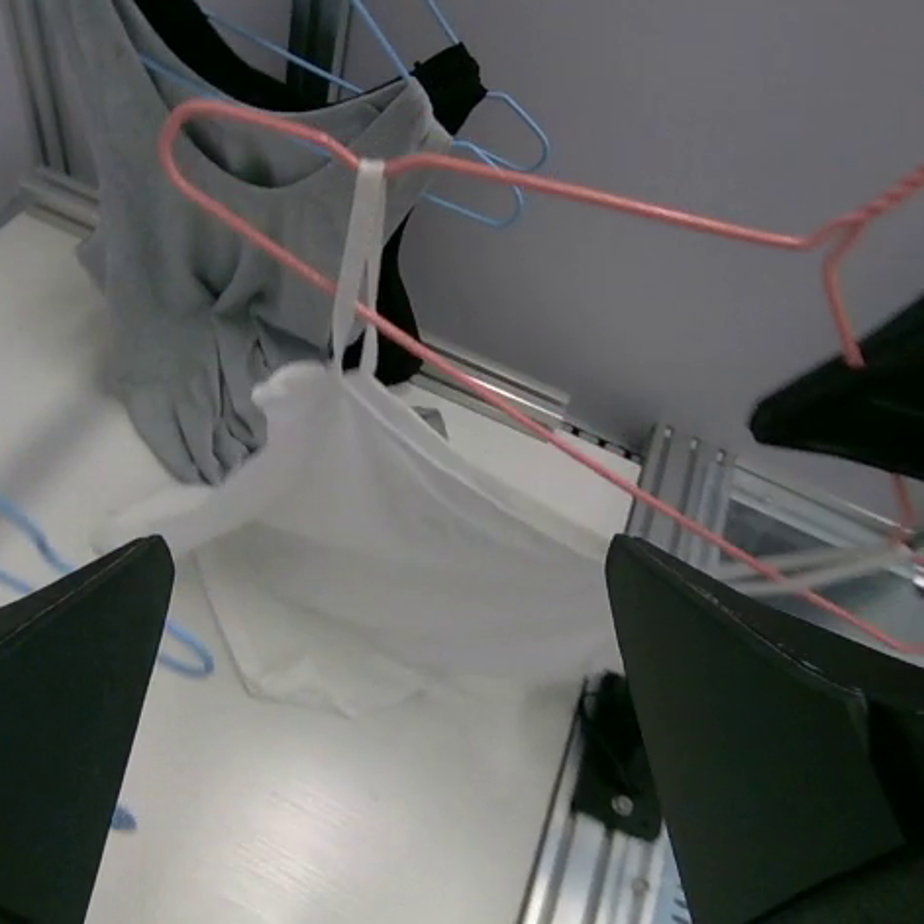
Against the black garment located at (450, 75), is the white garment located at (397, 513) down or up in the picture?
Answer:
down
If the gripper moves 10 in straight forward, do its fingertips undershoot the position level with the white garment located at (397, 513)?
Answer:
No.
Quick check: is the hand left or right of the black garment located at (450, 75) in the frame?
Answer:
left
